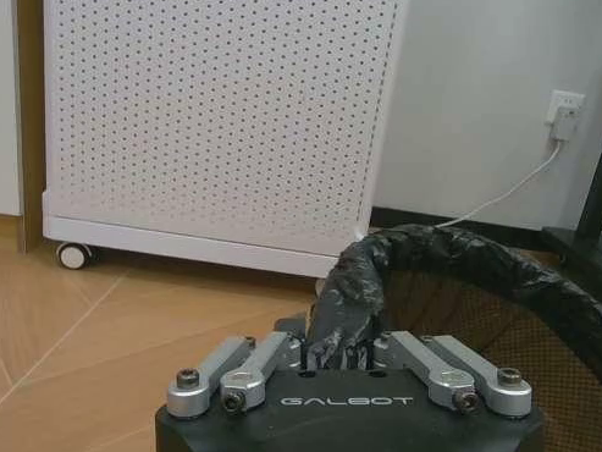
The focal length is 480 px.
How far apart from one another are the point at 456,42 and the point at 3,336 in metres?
1.146

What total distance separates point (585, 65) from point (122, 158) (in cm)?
113.7

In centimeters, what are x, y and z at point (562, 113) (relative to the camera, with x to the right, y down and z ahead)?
(67.1, -29.0, 121.5)

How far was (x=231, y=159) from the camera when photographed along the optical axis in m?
0.785

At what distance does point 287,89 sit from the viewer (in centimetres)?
74.5

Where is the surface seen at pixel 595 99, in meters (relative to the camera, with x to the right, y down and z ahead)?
(0.764, -0.328, 1.225)

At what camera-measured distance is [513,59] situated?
47.46 inches

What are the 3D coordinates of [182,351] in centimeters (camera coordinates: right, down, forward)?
(-16.7, 17.7, 68.2)

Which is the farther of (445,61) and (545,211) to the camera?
(545,211)

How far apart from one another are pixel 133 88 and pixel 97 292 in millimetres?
341

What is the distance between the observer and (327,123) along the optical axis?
75.9 cm

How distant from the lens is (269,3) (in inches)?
27.86

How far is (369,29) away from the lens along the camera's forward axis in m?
0.713

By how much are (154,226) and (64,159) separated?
18.4cm

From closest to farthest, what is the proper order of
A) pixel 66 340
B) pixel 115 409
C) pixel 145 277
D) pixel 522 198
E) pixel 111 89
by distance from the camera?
pixel 115 409 → pixel 66 340 → pixel 111 89 → pixel 145 277 → pixel 522 198

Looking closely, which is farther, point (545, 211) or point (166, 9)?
point (545, 211)

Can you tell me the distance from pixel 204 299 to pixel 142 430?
1.034ft

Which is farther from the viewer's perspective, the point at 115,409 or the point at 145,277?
the point at 145,277

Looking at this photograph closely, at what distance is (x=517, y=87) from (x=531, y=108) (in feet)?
0.225

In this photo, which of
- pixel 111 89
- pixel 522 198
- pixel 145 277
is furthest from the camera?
pixel 522 198

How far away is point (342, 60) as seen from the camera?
2.390 ft

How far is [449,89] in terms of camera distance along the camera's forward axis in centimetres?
123.8

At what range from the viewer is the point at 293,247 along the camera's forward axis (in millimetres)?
824
